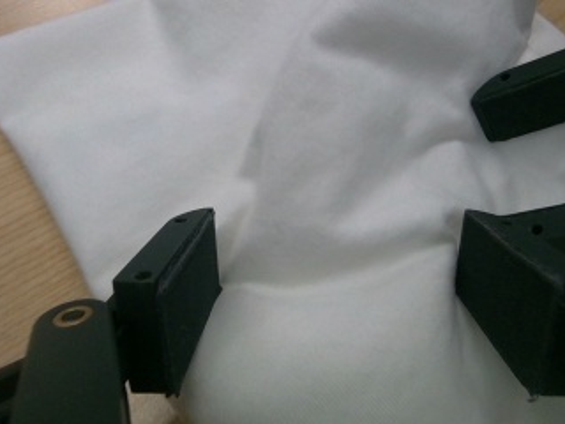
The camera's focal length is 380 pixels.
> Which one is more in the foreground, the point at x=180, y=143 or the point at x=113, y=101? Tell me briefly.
The point at x=180, y=143, by the look of it.
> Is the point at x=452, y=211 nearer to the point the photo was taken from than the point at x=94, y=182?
Yes.
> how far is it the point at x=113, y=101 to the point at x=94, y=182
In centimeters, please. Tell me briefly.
About 3.5 centimeters, straight-line.
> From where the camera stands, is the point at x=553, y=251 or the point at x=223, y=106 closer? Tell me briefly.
The point at x=553, y=251, by the look of it.
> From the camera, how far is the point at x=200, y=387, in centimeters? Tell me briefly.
That's 8.2 centimeters.
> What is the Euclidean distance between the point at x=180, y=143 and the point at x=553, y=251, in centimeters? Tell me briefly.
Roughly 9.9 centimeters.
